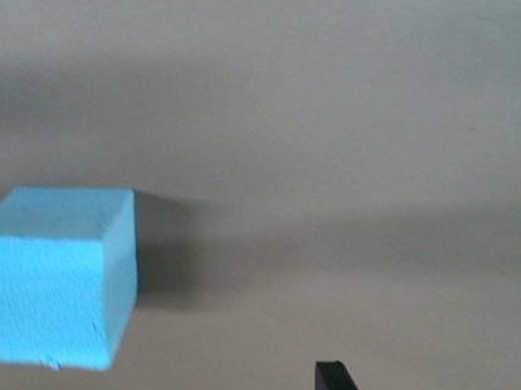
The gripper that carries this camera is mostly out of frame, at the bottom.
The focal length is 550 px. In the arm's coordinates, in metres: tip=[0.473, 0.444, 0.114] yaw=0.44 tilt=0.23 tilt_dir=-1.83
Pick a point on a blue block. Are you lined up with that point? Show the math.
Blue block: at (50, 274)
Going straight down, the gripper lands at: (199, 234)
Error right in the picture ≈ -0.045 m
Error up in the picture ≈ 0.012 m, ignoring height (the point only appears below the landing spot because of the viewpoint)
Picture right, in the arm's axes = (cos(yaw), sin(yaw)) = (cos(0.44), sin(0.44)) = (0.905, 0.426)
Picture up, in the arm's axes = (-sin(yaw), cos(yaw)) = (-0.426, 0.905)
Move = error right * picture right + error up * picture up = -0.045 * (0.905, 0.426) + 0.012 * (-0.426, 0.905) = (-0.046, -0.008) m
Goal = tip + move = (0.473, 0.444) + (-0.046, -0.008) = (0.427, 0.436) m
Distance to move = sqrt((-0.046)^2 + (-0.008)^2) = 0.047 m
Lined up (within 0.02 m)? 0.047 >= 0.02, so no
